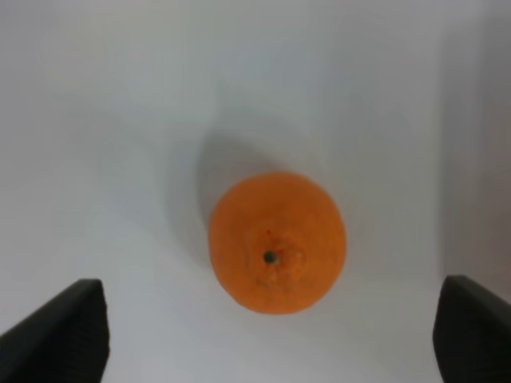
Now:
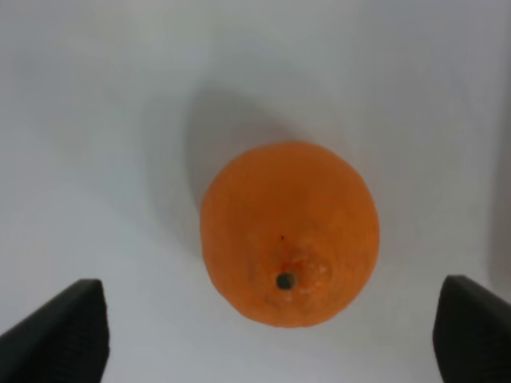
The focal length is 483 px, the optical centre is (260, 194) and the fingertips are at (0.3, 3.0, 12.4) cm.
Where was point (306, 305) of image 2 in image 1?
[287, 283]
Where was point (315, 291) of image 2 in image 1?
[294, 272]
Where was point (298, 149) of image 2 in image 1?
[281, 175]
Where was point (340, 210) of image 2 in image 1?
[312, 215]
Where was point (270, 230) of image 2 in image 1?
[260, 228]
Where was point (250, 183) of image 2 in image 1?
[246, 198]
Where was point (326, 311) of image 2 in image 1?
[304, 294]
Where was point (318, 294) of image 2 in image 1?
[296, 275]
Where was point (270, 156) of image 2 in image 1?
[260, 180]
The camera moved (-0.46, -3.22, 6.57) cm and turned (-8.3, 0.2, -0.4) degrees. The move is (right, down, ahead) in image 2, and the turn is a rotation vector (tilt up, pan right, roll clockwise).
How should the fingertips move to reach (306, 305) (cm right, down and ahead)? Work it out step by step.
Match in image 1: (287, 283)
Lens distortion: small
Corrected for the turn = (287, 283) rotated by (8.3, -0.2, 0.4) degrees = (285, 212)
Disparity in y = 212 - 305 = -93 px
Pixels from centre = 212 - 194 = 18 px
Depth = (focal length * move down - pixels from centre * move ahead) / disparity = (483 * (-3.22) - 18 * 6.57) / (-93) = (-1555.26 - 118.26) / (-93) = -1673.52 / (-93) = 18.0 cm
Right of the camera = (x - centre x) * depth / focal length = (306 - 260) * 18.0 / 483 = 1.7 cm
Down from the camera = (y - centre y) * depth / focal length = (305 - 194) * 18.0 / 483 = 4.1 cm
Offset = (right, down, depth) - fingertips = (1.7, 4.1, 18.0) - (0.3, 3.0, 12.4) = (1.4, 1.1, 5.6) cm
Is that point where the fingertips would close? no
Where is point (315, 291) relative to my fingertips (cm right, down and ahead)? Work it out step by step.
Match in image 1: (294, 272)
Lens distortion: small
Corrected for the turn = (294, 272) rotated by (8.3, -0.2, 0.4) degrees = (292, 202)
Disparity in y = 202 - 291 = -89 px
Pixels from centre = 202 - 194 = 8 px
Depth = (focal length * move down - pixels from centre * move ahead) / disparity = (483 * (-3.22) - 8 * 6.57) / (-89) = (-1555.26 - 52.56) / (-89) = -1607.82 / (-89) = 18.1 cm
Right of the camera = (x - centre x) * depth / focal length = (315 - 260) * 18.1 / 483 = 2.1 cm
Down from the camera = (y - centre y) * depth / focal length = (291 - 194) * 18.1 / 483 = 3.6 cm
Offset = (right, down, depth) - fingertips = (2.1, 3.6, 18.1) - (0.3, 3.0, 12.4) = (1.8, 0.6, 5.7) cm
Is that point where the fingertips would close? no
